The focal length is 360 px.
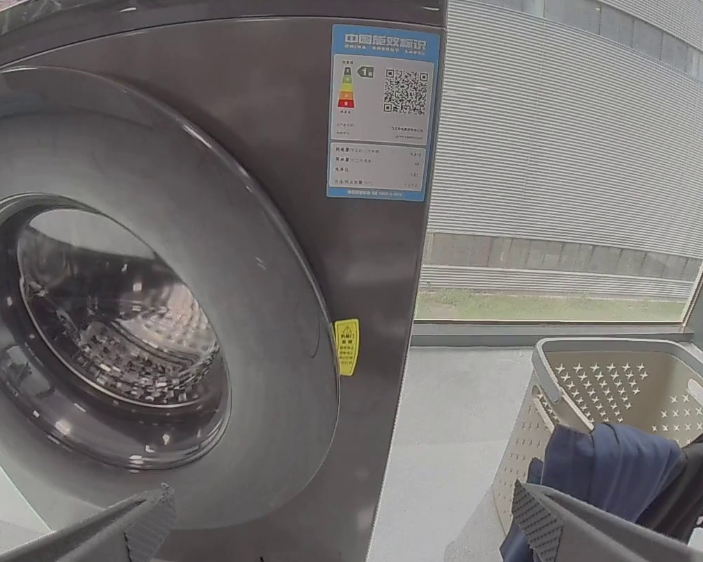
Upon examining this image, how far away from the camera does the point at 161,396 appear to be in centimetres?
38.5

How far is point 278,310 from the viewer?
0.761 ft

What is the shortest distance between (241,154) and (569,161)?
3.763ft

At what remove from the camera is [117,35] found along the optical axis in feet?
0.600

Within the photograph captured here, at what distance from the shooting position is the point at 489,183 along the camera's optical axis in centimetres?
104.8

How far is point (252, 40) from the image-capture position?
0.195 m

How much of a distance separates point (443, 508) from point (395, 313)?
562 mm

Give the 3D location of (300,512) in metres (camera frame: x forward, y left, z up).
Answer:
(0.393, 0.062, -0.287)

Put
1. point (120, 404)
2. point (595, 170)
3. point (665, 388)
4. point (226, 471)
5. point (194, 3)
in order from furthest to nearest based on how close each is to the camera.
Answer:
point (595, 170)
point (665, 388)
point (120, 404)
point (226, 471)
point (194, 3)

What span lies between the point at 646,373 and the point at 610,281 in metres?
0.759

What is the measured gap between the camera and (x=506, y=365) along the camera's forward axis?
3.560 feet

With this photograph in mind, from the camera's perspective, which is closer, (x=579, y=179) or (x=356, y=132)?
(x=356, y=132)

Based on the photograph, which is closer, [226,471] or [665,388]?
[226,471]

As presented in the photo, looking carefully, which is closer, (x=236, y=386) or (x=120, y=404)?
(x=236, y=386)

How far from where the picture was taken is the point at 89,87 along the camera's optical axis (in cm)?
16.6

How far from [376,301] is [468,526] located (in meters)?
0.584

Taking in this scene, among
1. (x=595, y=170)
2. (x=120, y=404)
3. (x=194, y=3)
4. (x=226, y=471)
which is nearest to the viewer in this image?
(x=194, y=3)

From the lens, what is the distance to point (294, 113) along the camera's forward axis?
0.216m

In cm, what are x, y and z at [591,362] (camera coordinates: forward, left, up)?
(58.3, -44.2, -14.2)

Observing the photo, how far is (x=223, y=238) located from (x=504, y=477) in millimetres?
674

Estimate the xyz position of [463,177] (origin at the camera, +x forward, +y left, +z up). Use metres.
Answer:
(1.037, -0.329, 0.308)

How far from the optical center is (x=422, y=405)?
90.4cm

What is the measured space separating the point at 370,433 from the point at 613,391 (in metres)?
0.580
